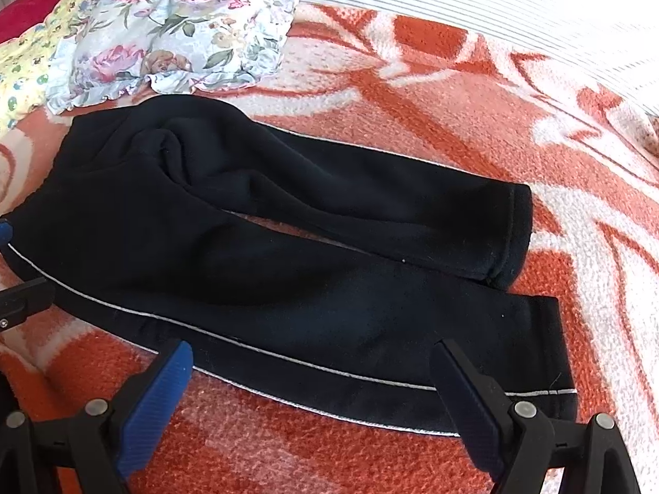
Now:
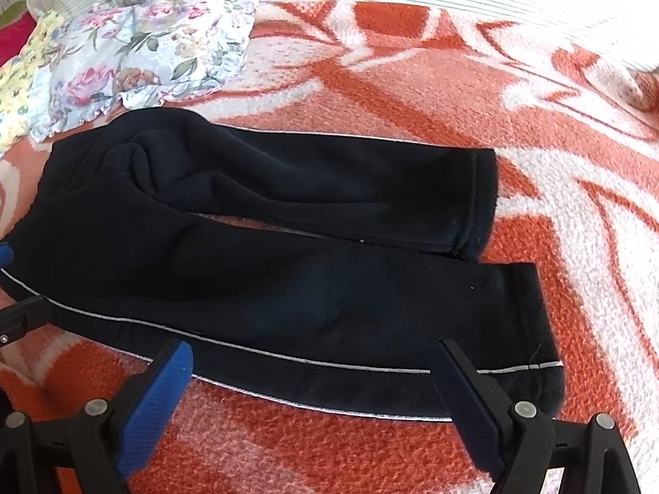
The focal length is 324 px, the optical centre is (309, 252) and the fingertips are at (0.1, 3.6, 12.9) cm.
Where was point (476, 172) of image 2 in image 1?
[514, 207]
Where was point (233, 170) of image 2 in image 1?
[273, 172]
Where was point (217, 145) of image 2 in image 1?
[257, 144]
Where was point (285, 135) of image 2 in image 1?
[325, 143]
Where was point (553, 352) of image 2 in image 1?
[570, 381]
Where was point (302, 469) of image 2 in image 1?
[337, 478]
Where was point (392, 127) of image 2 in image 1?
[431, 149]
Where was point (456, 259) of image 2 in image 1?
[489, 287]
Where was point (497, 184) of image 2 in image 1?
[531, 220]
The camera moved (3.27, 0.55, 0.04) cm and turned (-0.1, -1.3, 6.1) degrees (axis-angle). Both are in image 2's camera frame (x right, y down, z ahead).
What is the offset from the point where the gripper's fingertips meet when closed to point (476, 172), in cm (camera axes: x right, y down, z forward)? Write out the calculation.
Same point in image 1: (514, 207)
Lens distortion: too large to triangulate
Estimated depth ≈ 18.8 cm
Right of the camera ≈ 11.0 cm
Down from the camera ≈ -5.3 cm
From the fingertips = (right, down, depth) - fingertips = (11.0, -5.3, 18.8) - (0.1, 3.6, 12.9) = (10.9, -8.9, 5.9) cm
If I closed now, would that point be between the fingertips? no
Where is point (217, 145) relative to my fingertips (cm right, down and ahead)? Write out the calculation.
Same point in image 1: (257, 144)
Lens distortion: too large to triangulate
Estimated depth ≈ 26.3 cm
Right of the camera ≈ -8.0 cm
Down from the camera ≈ -9.3 cm
From the fingertips = (right, down, depth) - fingertips = (-8.0, -9.3, 26.3) - (0.1, 3.6, 12.9) = (-8.1, -12.9, 13.4) cm
If I closed now, would that point be between the fingertips? no
